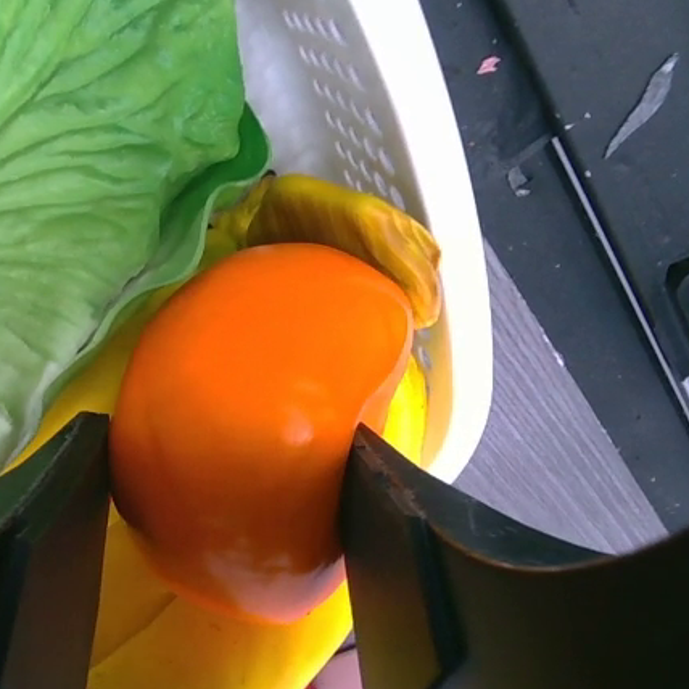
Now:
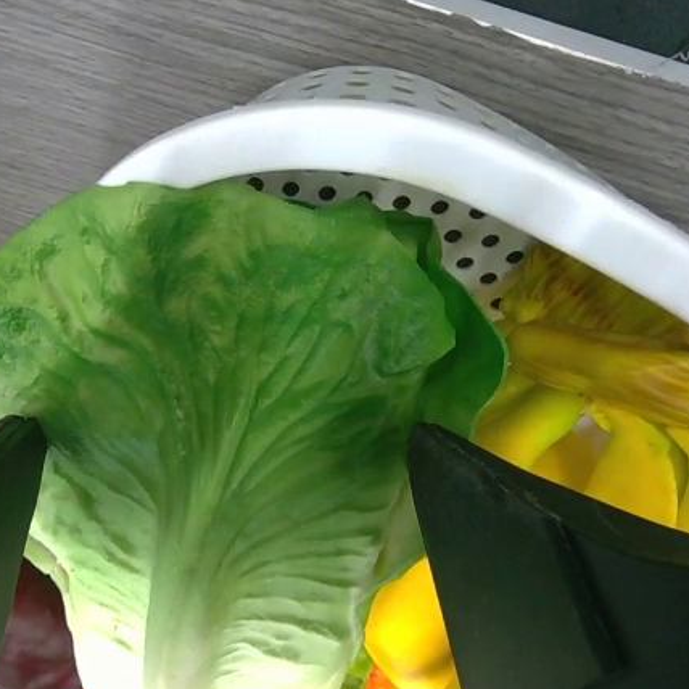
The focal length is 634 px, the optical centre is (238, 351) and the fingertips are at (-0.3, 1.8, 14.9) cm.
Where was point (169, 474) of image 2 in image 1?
out of view
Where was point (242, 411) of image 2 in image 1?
[27, 82]
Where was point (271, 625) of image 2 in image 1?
out of view
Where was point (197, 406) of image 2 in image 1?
out of view
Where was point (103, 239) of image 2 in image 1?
out of view
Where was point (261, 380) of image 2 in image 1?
[67, 57]
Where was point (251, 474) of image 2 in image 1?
[5, 163]
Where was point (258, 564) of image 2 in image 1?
out of view
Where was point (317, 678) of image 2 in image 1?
out of view
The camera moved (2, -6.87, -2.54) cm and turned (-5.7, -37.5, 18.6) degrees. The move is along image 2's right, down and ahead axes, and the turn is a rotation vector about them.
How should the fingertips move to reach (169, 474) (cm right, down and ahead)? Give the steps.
Same point in image 1: out of view, so can't triangulate
Estimated depth ≈ 14.3 cm
Right of the camera = (x - centre x) * depth / focal length = (169 - 238) * 14.3 / 634 = -1.6 cm
Down from the camera = (y - centre y) * depth / focal length = (474 - 351) * 14.3 / 634 = 2.8 cm
From the fingertips = (right, down, depth) - fingertips = (-1.6, 2.8, 14.3) - (-0.3, 1.8, 14.9) = (-1.3, 1.0, -0.6) cm
Between the fingers? yes
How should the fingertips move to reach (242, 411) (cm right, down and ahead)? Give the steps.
Same point in image 1: (27, 82)
Lens distortion: small
Without the rotation = (27, 82) rotated by (5.7, 37.5, -18.6) degrees = (362, 31)
Parallax in y = 31 - 411 = -380 px
Pixels from centre = 31 - 351 = -320 px
Depth = (focal length * move down - pixels from centre * move ahead) / parallax = (634 * (-6.87) - (-320) * (-2.54)) / (-380) = (-4355.58 - 812.8) / (-380) = -5168.38 / (-380) = 13.6 cm
Right of the camera = (x - centre x) * depth / focal length = (242 - 238) * 13.6 / 634 = 0.1 cm
Down from the camera = (y - centre y) * depth / focal length = (411 - 351) * 13.6 / 634 = 1.3 cm
From the fingertips = (right, down, depth) - fingertips = (0.1, 1.3, 13.6) - (-0.3, 1.8, 14.9) = (0.4, -0.5, -1.3) cm
Between the fingers? maybe
